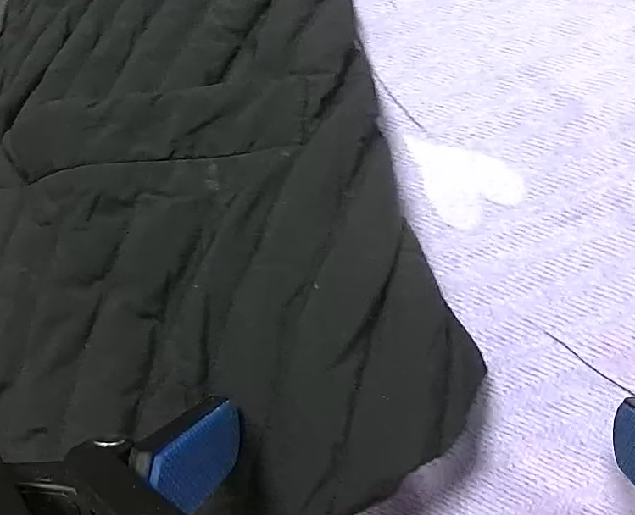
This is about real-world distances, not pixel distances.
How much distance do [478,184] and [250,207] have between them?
7.4 cm

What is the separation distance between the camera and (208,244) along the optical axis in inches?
7.86

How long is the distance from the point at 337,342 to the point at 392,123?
0.285ft

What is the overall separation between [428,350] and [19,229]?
152mm

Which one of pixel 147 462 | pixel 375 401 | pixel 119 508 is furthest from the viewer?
pixel 375 401

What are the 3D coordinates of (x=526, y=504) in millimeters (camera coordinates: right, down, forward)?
(58, 71, 165)

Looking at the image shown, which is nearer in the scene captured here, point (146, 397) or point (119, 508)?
point (119, 508)

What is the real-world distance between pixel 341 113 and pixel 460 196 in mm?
47

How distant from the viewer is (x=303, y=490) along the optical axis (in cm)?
17.0

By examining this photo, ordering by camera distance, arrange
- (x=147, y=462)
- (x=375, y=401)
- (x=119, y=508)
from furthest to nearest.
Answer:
(x=375, y=401), (x=147, y=462), (x=119, y=508)

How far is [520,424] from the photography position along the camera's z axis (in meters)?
0.175

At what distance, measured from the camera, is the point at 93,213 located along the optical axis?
0.685ft

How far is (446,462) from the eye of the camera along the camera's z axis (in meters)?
0.178

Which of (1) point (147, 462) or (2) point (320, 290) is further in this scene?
(2) point (320, 290)

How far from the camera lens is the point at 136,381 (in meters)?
0.192

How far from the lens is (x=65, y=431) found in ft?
0.624

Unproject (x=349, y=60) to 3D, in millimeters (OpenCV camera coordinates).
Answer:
(10, -68, 214)

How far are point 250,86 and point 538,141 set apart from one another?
10.0cm

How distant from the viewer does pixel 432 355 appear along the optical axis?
0.170 m

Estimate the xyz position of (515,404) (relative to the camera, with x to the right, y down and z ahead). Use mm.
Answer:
(57, 43, 178)

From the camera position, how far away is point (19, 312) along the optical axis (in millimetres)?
206
